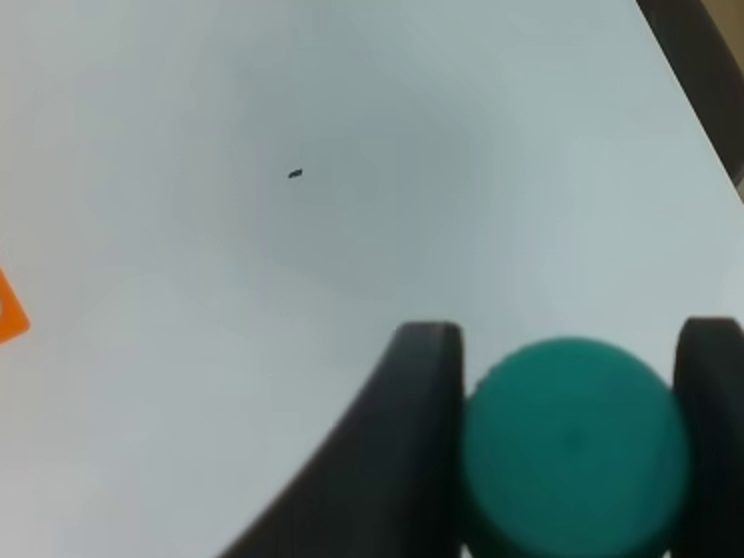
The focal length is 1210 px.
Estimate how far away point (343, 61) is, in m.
0.481
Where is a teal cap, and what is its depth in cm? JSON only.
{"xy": [575, 451], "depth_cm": 10.2}
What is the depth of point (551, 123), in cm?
55.8
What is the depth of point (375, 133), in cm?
47.8
